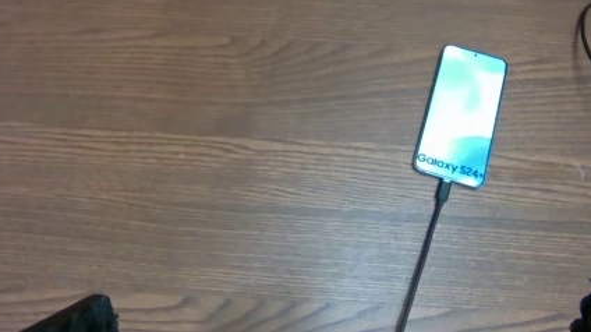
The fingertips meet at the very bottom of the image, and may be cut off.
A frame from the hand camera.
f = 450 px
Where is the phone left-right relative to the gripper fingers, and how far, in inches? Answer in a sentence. That's 5.0 inches to the right.
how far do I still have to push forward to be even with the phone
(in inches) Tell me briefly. Estimated 14.7 inches.
